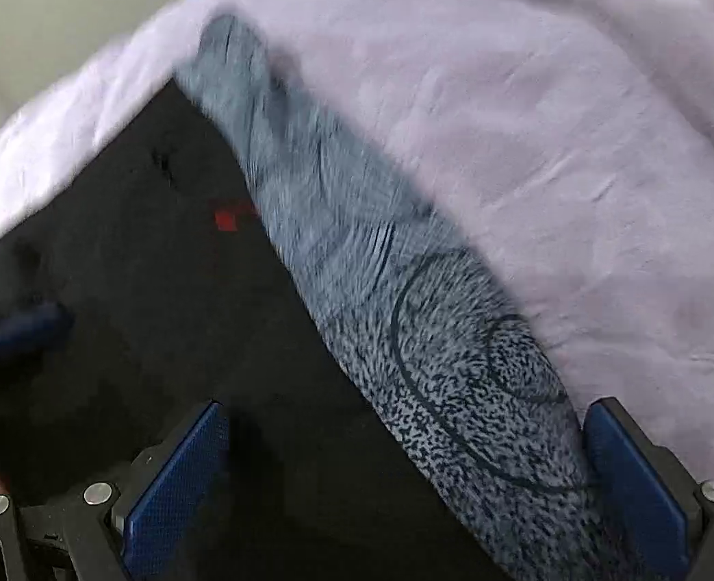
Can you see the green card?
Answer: No.
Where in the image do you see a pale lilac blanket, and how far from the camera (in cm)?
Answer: (x=621, y=123), 14.4 centimetres
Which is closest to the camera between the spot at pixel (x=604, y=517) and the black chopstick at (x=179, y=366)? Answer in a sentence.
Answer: I don't see any black chopstick in this image.
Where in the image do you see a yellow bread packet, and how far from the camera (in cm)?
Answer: I can't answer that: there isn't a yellow bread packet in the photo.
